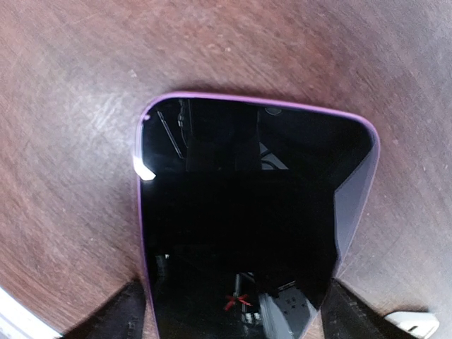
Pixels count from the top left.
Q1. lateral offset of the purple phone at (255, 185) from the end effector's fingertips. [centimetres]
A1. right 0.6 cm

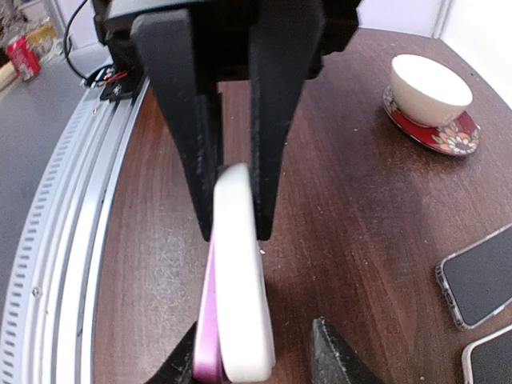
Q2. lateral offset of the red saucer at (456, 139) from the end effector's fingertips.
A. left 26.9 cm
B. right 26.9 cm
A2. B

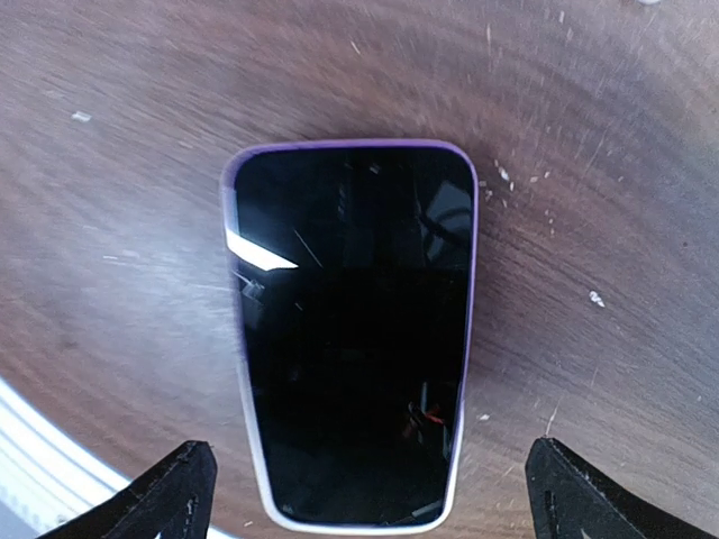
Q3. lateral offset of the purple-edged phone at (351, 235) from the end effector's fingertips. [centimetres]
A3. left 0.6 cm

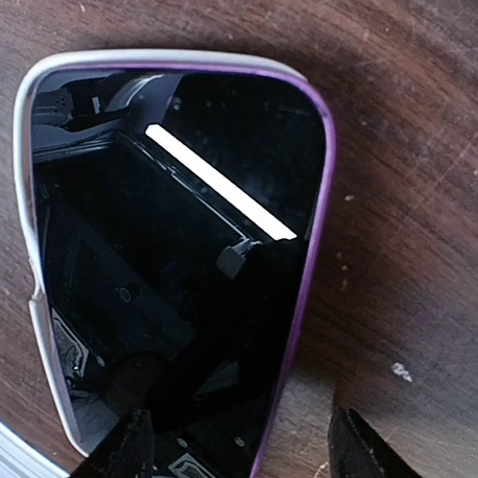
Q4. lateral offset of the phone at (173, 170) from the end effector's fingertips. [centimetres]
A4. left 1.6 cm

